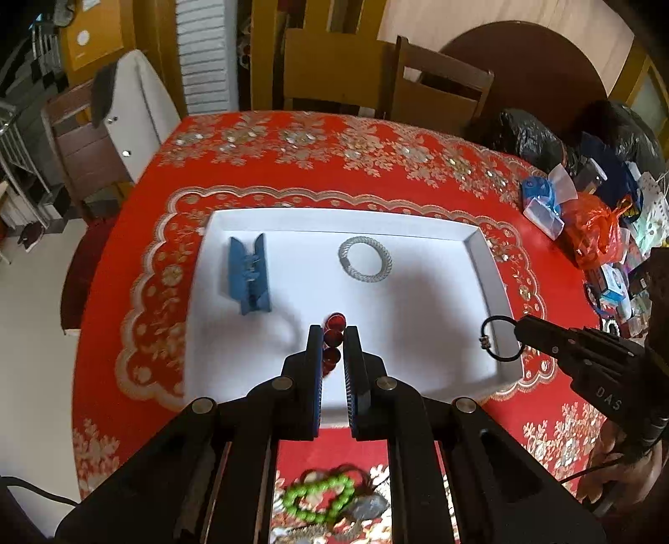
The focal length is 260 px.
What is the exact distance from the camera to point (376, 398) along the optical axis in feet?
0.232

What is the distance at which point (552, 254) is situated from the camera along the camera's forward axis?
0.373 meters

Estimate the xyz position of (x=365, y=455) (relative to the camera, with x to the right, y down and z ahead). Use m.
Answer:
(0.032, 0.167, 0.193)

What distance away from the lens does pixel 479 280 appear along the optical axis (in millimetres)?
304

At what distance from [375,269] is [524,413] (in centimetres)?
27.7

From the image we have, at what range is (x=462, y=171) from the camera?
43.0 centimetres

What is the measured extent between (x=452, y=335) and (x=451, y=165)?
0.343 metres

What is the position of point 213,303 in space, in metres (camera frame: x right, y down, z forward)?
(-0.119, 0.030, 0.240)

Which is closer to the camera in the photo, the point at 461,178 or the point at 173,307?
the point at 173,307

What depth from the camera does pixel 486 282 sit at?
0.293 metres

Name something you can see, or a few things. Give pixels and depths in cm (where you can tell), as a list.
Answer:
- blue tissue pack (542, 205): 36.8 cm
- silver mesh bracelet (365, 260)
- white tray (481, 251): 30.5 cm
- green bead bracelet (320, 498)
- orange bag (594, 230)
- black hair tie (500, 337)

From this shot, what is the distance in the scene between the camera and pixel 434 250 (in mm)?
314

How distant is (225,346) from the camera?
0.223 metres

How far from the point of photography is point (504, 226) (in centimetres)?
37.4

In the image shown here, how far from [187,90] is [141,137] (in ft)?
1.197

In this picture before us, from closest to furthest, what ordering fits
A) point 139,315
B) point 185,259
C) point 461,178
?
point 139,315
point 185,259
point 461,178

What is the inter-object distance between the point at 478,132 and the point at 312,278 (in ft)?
3.127
